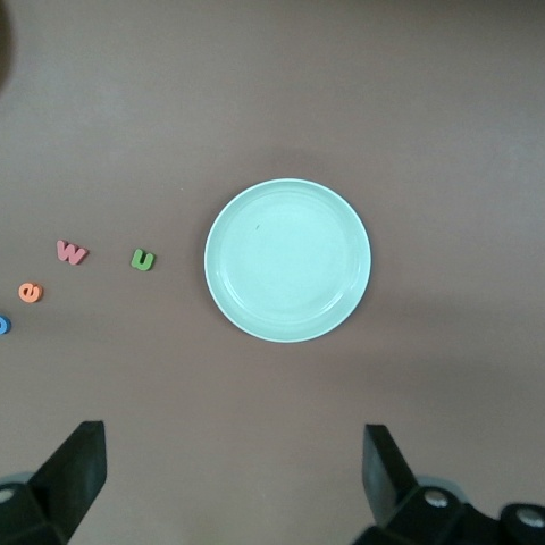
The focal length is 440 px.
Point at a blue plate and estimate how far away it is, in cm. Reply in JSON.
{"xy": [288, 250], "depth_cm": 54.4}
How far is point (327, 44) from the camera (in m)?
0.502
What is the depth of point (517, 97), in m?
0.510
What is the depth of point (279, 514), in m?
0.622
